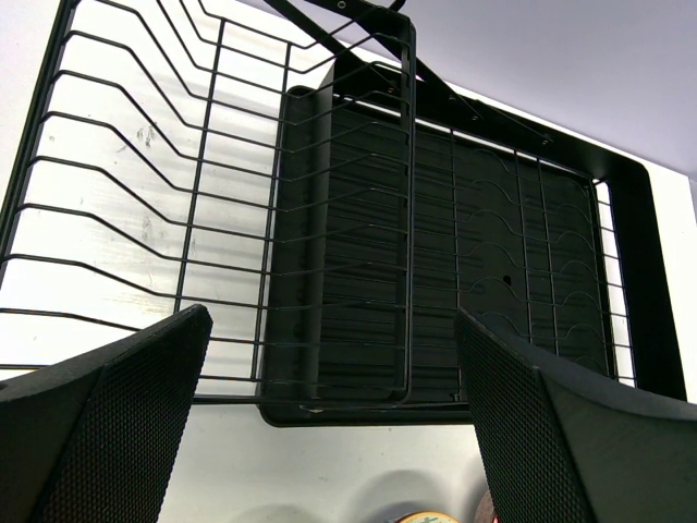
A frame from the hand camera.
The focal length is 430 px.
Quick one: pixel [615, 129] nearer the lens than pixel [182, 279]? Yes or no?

No.

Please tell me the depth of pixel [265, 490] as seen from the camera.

Estimated at 349 mm.

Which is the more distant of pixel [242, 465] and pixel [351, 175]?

Probably pixel [351, 175].

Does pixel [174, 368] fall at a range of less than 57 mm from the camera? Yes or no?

No.

